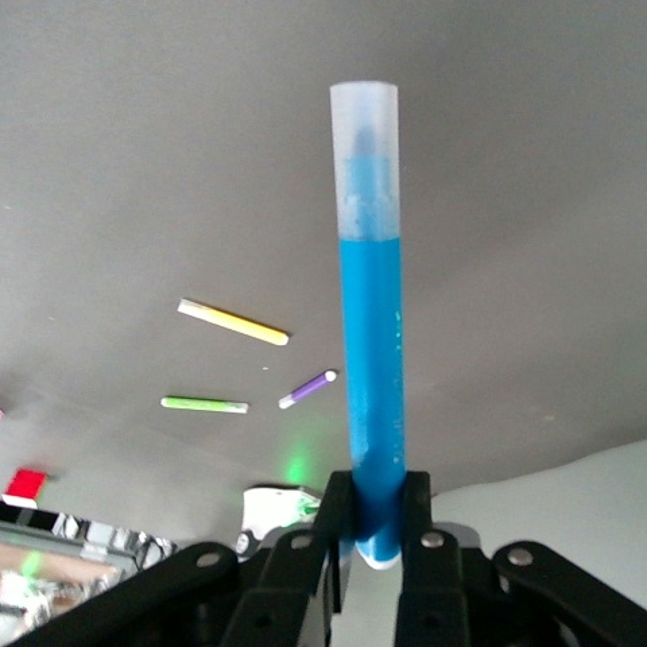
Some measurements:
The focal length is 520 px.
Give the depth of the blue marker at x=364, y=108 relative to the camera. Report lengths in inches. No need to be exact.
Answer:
It's roughly 5 inches from the lens.
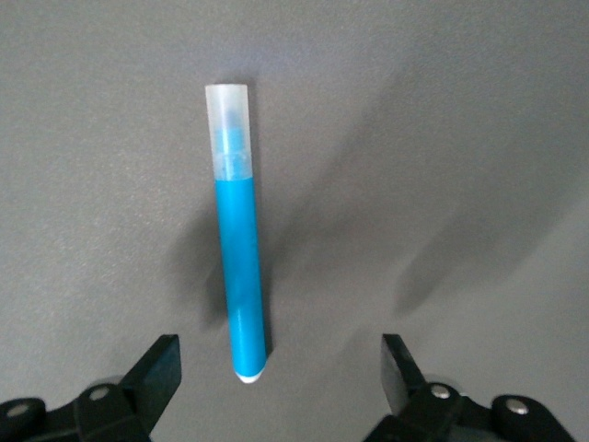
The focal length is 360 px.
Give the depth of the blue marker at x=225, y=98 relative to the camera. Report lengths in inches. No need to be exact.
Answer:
It's roughly 5 inches from the lens.
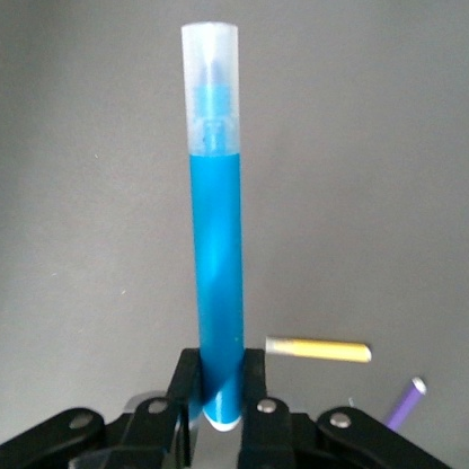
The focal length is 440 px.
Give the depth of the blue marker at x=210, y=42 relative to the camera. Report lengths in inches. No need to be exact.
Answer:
It's roughly 5 inches from the lens.
